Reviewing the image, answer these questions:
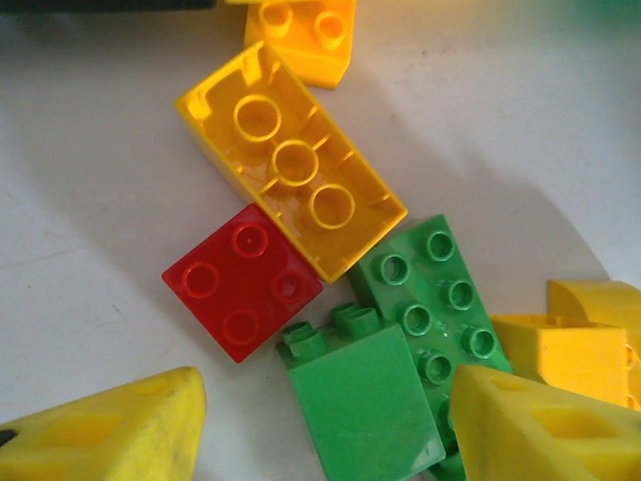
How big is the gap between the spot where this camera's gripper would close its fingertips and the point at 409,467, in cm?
3.3

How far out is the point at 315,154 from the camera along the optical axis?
0.362 ft

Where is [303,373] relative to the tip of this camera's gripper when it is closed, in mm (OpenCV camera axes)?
(-6, -2, 4)

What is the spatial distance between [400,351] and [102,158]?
10.3 cm

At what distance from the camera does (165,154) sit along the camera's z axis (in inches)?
4.82

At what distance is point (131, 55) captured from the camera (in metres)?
0.122

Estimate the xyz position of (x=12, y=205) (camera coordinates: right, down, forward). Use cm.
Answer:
(-8.9, -1.0, 11.2)

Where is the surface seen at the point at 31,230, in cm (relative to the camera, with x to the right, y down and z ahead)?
(-8.4, -0.3, 11.3)

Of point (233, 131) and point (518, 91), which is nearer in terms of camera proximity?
point (233, 131)

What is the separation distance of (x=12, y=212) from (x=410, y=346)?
0.121 metres

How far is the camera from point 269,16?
0.360 feet

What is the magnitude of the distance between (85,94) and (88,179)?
2.6 centimetres

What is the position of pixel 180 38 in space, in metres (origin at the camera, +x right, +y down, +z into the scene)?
(-0.045, -0.065, 0.125)

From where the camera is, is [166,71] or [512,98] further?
[512,98]

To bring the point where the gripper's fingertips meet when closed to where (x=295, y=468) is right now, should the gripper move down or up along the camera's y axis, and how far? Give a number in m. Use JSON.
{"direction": "down", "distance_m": 0.039}

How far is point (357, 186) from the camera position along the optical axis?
0.376 feet

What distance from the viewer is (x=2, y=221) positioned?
11.2cm

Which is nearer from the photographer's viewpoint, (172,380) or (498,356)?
(172,380)

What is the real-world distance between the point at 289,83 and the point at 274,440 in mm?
109

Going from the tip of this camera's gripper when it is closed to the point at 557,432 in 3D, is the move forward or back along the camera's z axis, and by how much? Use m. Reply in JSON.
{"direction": "back", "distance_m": 0.022}

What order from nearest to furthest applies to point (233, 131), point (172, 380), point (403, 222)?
1. point (172, 380)
2. point (233, 131)
3. point (403, 222)

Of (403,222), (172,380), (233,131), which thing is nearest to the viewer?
(172,380)

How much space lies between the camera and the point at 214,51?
5.01 inches

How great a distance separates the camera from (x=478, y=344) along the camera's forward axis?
12.0 centimetres

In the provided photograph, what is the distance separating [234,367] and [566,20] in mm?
185

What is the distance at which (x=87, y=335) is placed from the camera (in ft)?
0.377
